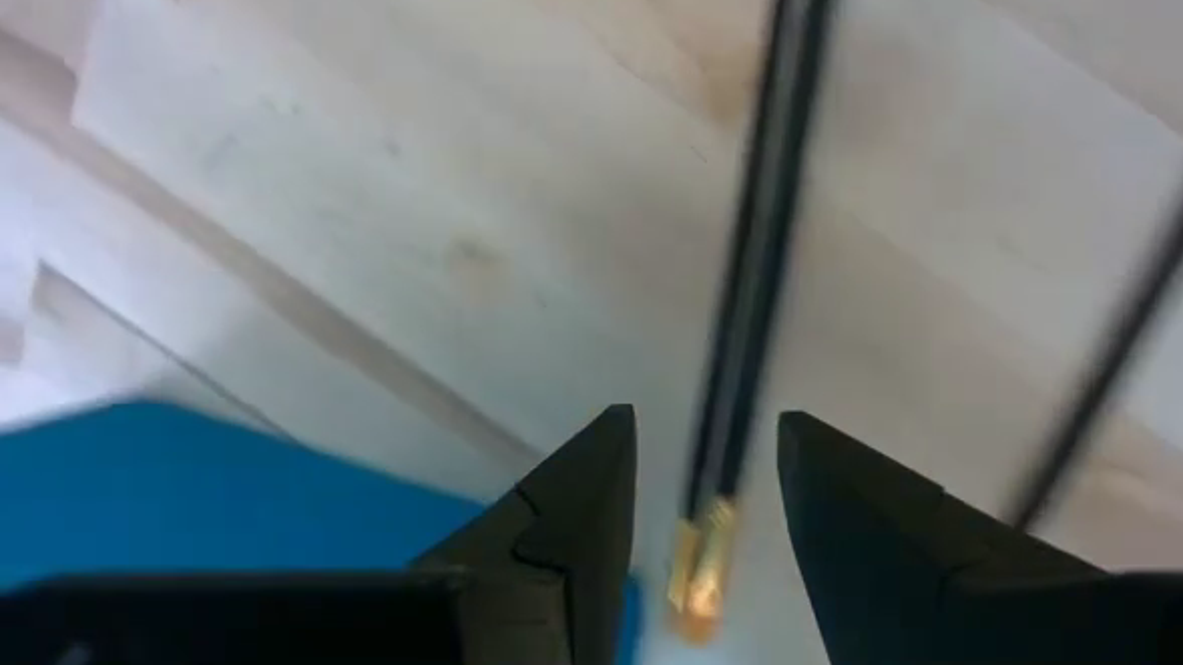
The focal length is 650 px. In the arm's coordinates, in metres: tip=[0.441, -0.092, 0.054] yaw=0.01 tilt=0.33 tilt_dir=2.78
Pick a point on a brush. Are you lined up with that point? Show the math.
Brush: pixel (754, 298)
Where the gripper would land: (743, 374)
Offset right in the image ≈ 0.002 m
Offset up in the image ≈ 0.018 m
Image right, in the arm's axes = (cos(yaw), sin(yaw)) = (cos(0.01), sin(0.01)) = (1.000, 0.010)
Image up, in the arm's axes = (-sin(yaw), cos(yaw)) = (-0.010, 1.000)
Move = offset right · image right + offset up · image up = 0.002 · (1.000, 0.010) + 0.018 · (-0.010, 1.000) = (0.002, 0.018) m
Goal = tip + move = (0.441, -0.092) + (0.002, 0.018) = (0.443, -0.074) m
Length of the move = √(0.002² + 0.018²) = 0.018 m
Lined up (within 0.02 m)? 0.018 < 0.02, so yes
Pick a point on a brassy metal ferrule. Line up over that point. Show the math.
Brassy metal ferrule: pixel (695, 569)
Where the gripper would land: (743, 374)
Offset right in the image ≈ -0.011 m
Offset up in the image ≈ -0.053 m
Image right, in the arm's axes = (cos(yaw), sin(yaw)) = (cos(0.01), sin(0.01)) = (1.000, 0.010)
Image up, in the arm's axes = (-sin(yaw), cos(yaw)) = (-0.010, 1.000)
Move = offset right · image right + offset up · image up = -0.011 · (1.000, 0.010) + (-0.053) · (-0.010, 1.000) = (-0.010, -0.053) m
Goal = tip + move = (0.441, -0.092) + (-0.010, -0.053) = (0.431, -0.145) m
Length of the move = √((-0.010)² + (-0.053)²) = 0.054 m
Lined up already (within 0.02 m)? 0.054 ≥ 0.02, so no
